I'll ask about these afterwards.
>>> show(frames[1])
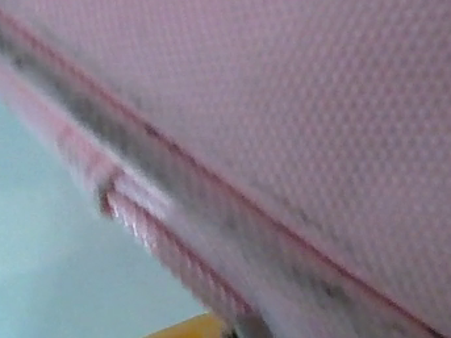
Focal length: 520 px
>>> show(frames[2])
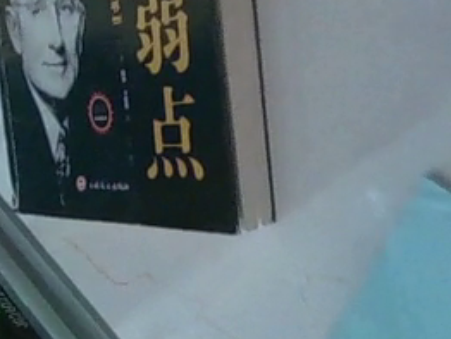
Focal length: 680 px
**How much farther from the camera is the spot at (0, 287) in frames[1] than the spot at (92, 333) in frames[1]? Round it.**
around 2 in

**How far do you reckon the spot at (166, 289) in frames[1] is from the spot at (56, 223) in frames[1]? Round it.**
around 3 in

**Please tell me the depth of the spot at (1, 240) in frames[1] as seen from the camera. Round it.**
around 11 in

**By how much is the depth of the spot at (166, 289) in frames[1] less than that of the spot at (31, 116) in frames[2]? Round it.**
3 in

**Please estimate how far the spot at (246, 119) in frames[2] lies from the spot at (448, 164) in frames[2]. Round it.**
around 3 in

